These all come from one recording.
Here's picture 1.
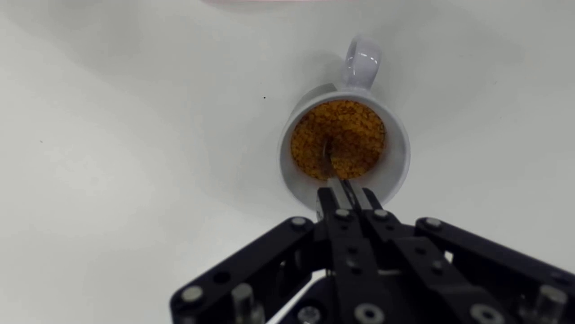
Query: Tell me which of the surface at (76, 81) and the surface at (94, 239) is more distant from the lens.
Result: surface at (94, 239)
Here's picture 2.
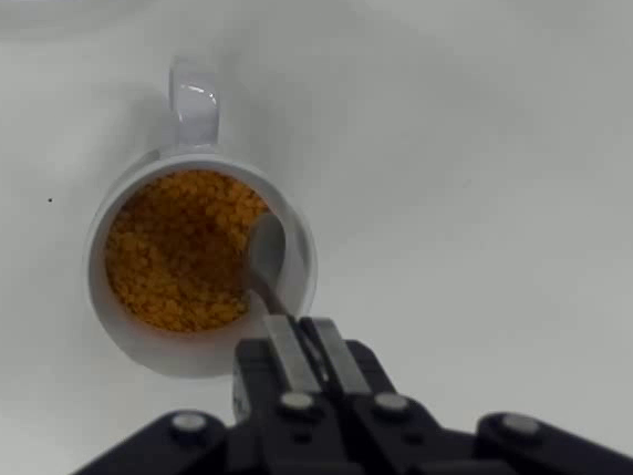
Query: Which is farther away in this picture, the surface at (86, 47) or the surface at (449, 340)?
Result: surface at (449, 340)
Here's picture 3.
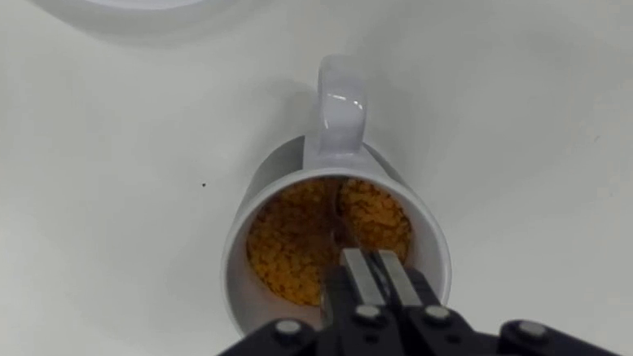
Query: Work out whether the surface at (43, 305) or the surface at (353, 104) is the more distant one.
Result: surface at (43, 305)
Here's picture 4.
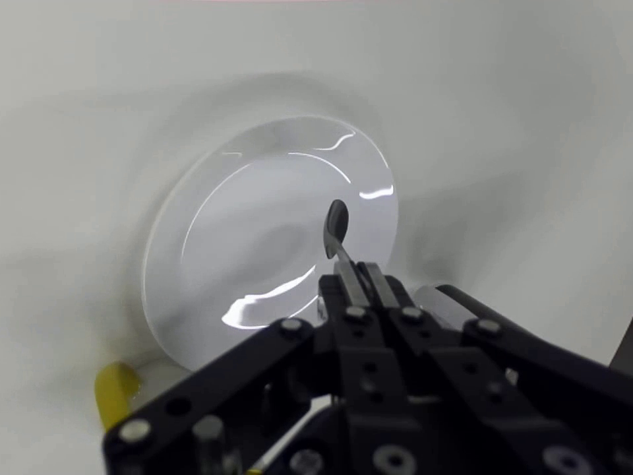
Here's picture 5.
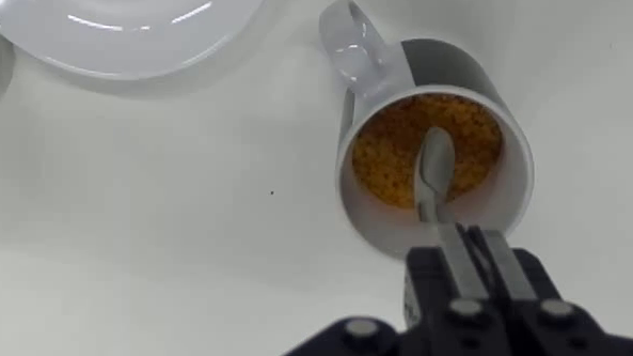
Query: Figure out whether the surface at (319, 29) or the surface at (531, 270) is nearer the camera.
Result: surface at (531, 270)
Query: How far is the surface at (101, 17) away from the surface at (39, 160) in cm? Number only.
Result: 10.1
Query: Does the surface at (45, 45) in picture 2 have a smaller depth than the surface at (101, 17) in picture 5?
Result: yep
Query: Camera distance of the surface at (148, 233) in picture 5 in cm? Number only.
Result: 45.9
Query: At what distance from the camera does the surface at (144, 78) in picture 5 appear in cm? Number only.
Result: 40.2
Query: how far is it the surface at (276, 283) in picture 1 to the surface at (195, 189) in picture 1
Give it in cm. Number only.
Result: 25.4
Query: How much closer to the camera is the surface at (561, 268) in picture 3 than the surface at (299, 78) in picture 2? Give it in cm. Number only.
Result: 5.2
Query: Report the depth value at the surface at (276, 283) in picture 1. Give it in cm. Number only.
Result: 10.5
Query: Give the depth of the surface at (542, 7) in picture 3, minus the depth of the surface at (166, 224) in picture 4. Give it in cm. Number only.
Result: 4.9
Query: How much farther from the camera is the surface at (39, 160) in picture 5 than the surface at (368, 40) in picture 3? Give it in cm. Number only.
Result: 15.1
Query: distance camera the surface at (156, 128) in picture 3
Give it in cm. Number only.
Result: 29.8
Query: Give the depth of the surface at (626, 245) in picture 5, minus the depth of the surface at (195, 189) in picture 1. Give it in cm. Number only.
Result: 10.3
